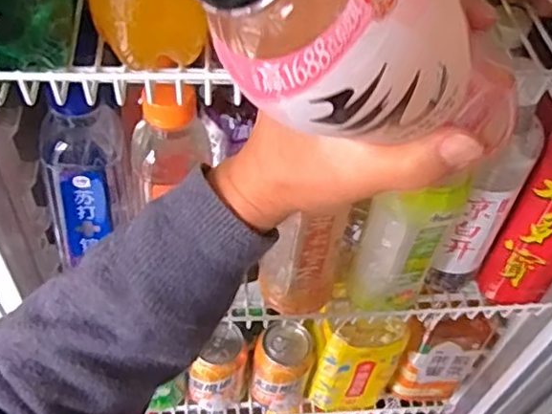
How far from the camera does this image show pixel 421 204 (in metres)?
0.41

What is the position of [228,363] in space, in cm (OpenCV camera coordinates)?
(-5.0, 16.4, 65.6)

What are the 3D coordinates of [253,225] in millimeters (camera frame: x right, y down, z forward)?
(-10, 8, 286)

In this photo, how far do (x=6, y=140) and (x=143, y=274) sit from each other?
0.553ft

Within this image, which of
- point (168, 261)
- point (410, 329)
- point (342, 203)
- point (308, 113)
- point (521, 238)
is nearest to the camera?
point (308, 113)

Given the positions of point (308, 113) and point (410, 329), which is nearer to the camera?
point (308, 113)

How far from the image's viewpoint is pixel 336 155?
0.24 m

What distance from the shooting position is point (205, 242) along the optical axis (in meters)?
0.29

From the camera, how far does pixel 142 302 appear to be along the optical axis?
0.947ft

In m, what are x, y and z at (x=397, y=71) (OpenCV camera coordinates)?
(0.031, -0.035, 0.161)

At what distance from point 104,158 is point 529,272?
344 millimetres

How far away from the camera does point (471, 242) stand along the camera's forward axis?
50.3 cm

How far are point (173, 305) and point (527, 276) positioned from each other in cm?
33.9

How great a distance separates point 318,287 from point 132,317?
9.26 inches

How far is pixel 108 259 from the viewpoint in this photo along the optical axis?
299mm

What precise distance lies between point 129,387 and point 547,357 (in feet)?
1.46

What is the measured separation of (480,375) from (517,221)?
317 mm

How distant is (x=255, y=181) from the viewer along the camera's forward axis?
0.920 feet

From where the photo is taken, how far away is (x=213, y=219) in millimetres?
287

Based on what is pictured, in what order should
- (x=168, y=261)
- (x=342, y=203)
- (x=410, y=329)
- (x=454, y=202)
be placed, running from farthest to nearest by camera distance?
(x=410, y=329), (x=454, y=202), (x=168, y=261), (x=342, y=203)

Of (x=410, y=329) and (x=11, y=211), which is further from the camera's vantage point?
(x=410, y=329)

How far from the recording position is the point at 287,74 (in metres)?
0.16

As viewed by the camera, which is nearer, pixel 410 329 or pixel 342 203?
pixel 342 203
